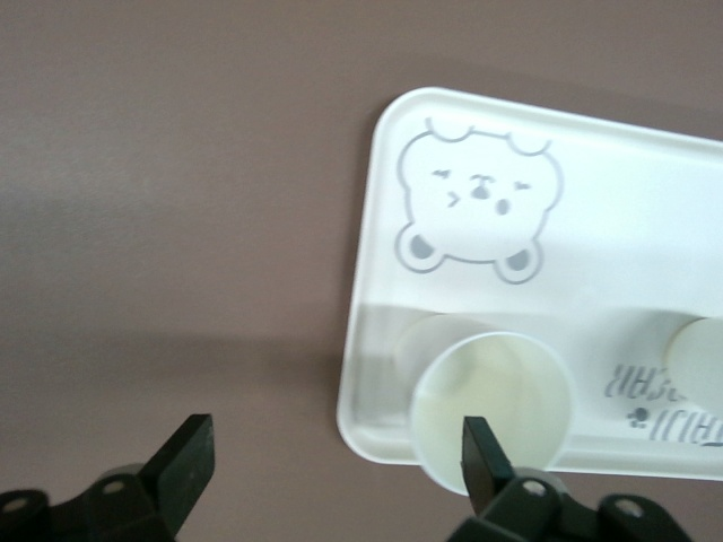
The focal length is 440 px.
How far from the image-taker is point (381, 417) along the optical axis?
0.27 m

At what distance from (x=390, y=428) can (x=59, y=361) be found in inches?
7.65

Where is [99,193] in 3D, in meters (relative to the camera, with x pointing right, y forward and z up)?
(-0.144, 0.236, 0.045)

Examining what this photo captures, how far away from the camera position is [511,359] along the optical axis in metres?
0.26

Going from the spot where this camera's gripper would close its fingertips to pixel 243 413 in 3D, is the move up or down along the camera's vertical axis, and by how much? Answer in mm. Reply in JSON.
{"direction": "down", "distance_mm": 20}

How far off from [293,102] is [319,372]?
0.515ft

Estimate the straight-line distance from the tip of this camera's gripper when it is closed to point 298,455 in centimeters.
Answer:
12.0

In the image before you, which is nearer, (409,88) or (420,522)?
(409,88)

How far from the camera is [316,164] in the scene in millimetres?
249

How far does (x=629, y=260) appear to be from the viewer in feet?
0.92

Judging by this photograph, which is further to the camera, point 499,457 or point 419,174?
point 419,174

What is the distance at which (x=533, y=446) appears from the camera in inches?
8.81

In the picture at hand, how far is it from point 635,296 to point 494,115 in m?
0.15

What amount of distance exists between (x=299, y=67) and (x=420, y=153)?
0.08 m

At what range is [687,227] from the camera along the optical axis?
282 mm

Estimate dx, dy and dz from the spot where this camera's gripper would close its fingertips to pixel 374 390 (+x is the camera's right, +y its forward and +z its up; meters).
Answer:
(0.016, 0.100, -0.007)

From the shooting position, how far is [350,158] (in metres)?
0.25

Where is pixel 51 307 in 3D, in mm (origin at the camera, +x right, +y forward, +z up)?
(-174, 240, -18)

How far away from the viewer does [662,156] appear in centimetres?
27.3

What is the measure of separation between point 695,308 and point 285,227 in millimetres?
274

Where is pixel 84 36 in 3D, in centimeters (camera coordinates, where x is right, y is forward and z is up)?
(-14.6, 22.6, 12.5)

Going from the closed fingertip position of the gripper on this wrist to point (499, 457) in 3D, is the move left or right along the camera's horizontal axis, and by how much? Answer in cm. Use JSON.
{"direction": "right", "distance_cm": 4.8}

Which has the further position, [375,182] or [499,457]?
[375,182]

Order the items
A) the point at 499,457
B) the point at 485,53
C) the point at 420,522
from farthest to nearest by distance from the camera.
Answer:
the point at 420,522 → the point at 485,53 → the point at 499,457

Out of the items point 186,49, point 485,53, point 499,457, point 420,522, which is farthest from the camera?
point 420,522

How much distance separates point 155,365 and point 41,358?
0.200 feet

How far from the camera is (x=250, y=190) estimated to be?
246 mm
